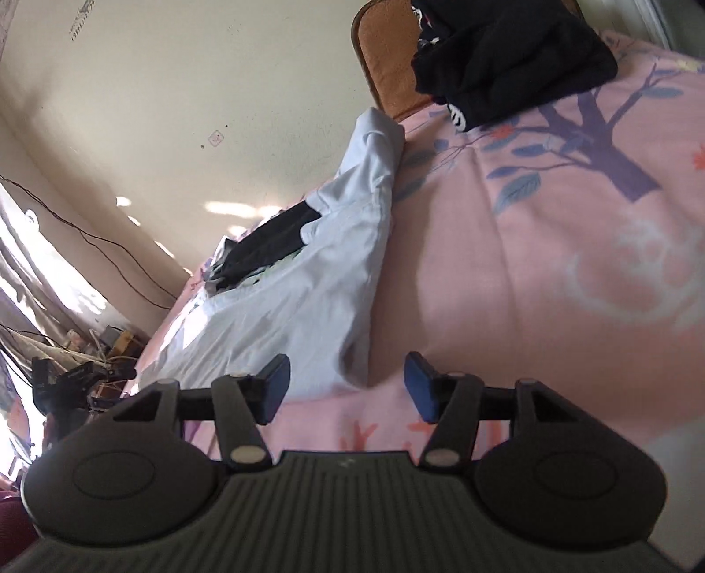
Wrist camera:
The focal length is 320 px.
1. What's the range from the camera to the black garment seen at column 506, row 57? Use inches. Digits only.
8.3
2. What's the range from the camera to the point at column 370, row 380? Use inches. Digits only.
6.3
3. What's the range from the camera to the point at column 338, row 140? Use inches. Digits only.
21.9
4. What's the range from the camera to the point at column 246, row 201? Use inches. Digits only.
27.0
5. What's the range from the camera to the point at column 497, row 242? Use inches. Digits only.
6.4
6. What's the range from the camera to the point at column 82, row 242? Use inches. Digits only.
30.0
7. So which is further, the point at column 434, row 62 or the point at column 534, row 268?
point at column 434, row 62
